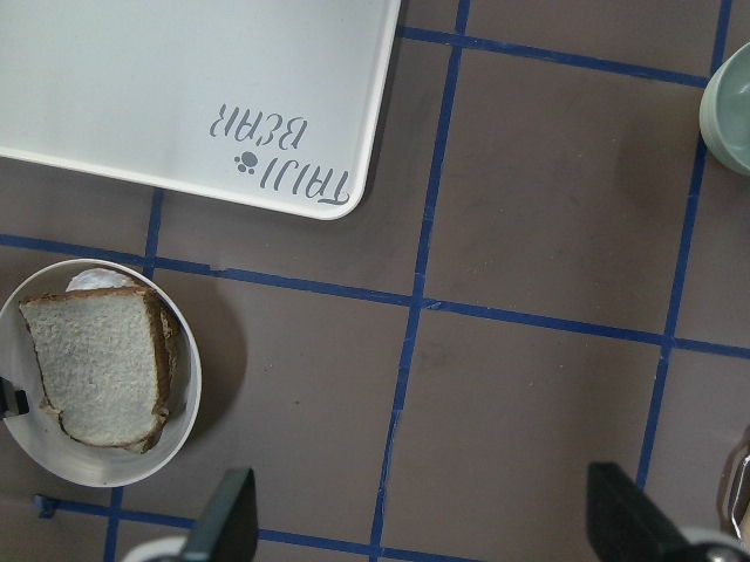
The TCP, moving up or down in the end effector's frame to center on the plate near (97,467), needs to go 14.0 cm down.
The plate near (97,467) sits 43.7 cm from the gripper's fingertips.
